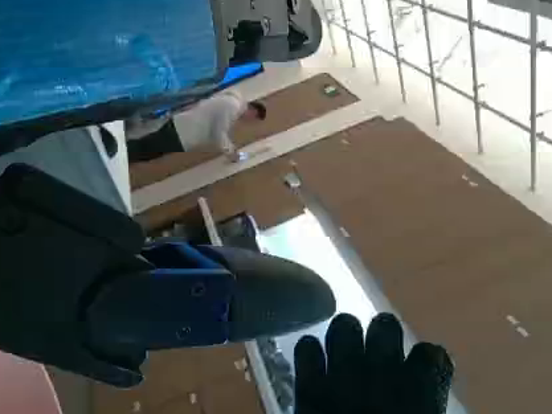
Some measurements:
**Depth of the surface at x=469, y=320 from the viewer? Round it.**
8 ft

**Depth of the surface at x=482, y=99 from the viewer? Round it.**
12 ft

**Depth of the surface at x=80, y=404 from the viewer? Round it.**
8 ft

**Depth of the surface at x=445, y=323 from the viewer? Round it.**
8 ft

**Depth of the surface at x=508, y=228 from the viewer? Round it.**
9 ft

